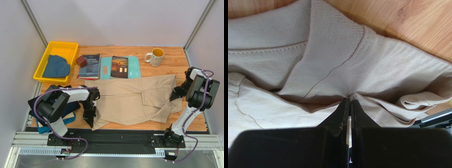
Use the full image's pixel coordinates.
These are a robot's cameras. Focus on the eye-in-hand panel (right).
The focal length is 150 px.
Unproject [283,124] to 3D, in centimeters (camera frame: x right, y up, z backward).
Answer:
(-7.0, -5.1, -19.7)

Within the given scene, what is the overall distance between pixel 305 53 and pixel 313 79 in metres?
0.032

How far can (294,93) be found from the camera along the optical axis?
130mm

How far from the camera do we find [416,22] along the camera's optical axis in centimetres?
7.6

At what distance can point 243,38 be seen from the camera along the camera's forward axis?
0.254 feet

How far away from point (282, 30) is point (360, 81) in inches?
2.76

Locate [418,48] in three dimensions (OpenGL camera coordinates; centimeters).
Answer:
(5.2, 2.3, -9.4)

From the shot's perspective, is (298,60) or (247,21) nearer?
(247,21)

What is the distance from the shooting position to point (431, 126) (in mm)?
344

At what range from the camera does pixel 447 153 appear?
0.029 m

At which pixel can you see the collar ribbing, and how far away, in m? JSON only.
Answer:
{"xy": [336, 40], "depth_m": 0.080}

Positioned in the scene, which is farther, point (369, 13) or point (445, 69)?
point (445, 69)

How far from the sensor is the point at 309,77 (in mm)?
113

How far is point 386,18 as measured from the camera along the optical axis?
7.3 cm

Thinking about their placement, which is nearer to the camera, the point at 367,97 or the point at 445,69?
the point at 445,69

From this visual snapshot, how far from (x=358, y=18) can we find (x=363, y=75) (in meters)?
0.050

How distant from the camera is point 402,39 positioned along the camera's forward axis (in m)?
0.087

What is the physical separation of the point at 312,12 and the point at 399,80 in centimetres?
9.4
